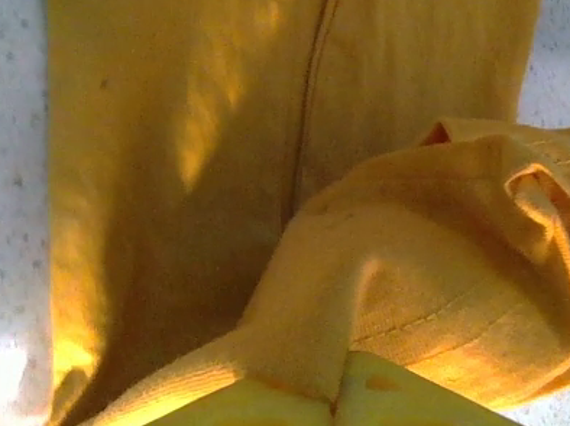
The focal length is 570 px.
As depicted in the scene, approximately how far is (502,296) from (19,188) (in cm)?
13.7

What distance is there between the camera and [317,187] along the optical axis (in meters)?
0.220

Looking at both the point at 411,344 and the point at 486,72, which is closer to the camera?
the point at 411,344

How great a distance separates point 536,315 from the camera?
4.92 inches

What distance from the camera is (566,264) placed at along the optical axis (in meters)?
0.123

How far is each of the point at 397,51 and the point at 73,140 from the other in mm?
129

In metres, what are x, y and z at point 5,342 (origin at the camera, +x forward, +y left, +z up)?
(0.182, 0.086, -0.040)

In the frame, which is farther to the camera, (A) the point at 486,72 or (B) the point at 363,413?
(A) the point at 486,72

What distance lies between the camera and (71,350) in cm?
18.8

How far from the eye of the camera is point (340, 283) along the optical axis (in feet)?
0.319

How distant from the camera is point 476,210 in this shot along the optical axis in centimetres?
12.8

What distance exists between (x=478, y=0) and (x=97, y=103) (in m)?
0.174

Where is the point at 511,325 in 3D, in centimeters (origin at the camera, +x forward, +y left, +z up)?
(12.2, -5.0, -2.5)

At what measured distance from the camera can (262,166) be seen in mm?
206

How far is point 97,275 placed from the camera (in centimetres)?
18.5

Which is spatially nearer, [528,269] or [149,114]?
[528,269]

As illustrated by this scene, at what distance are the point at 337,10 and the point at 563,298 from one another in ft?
0.431

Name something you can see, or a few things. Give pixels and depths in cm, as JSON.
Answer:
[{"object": "lifted hem", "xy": [441, 269], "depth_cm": 11.7}]
